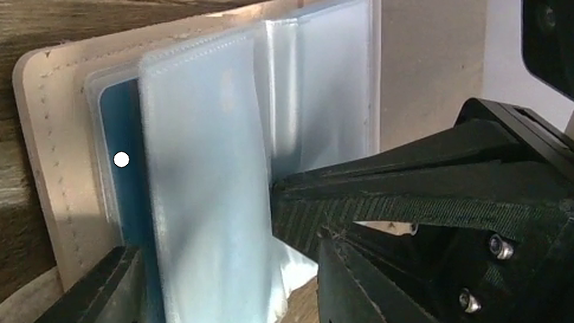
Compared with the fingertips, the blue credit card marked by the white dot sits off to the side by 2.2 cm left.
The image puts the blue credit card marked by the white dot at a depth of 9.2 cm.
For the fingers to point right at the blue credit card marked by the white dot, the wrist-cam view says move up.
